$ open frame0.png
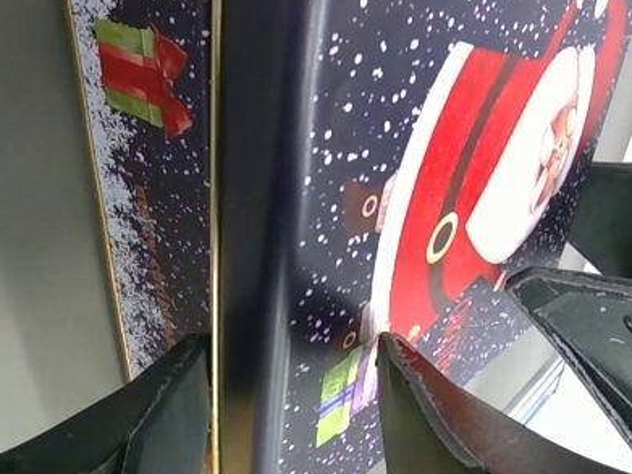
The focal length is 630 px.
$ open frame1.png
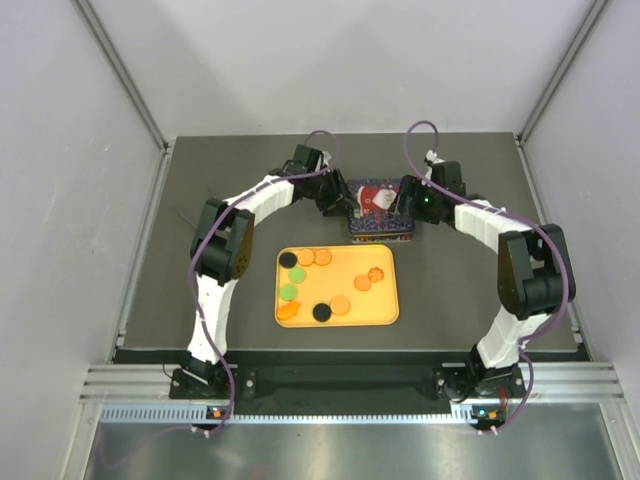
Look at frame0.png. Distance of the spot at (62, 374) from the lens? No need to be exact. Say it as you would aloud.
seventeen centimetres
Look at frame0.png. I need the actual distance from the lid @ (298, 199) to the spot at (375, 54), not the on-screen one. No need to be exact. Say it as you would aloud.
three centimetres
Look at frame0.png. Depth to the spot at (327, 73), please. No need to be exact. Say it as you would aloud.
ten centimetres
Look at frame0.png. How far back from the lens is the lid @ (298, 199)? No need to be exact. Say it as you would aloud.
eleven centimetres
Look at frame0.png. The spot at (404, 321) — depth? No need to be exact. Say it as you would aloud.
sixteen centimetres
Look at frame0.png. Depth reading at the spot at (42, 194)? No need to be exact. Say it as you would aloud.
fourteen centimetres
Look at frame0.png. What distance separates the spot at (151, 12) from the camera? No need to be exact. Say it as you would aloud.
eleven centimetres
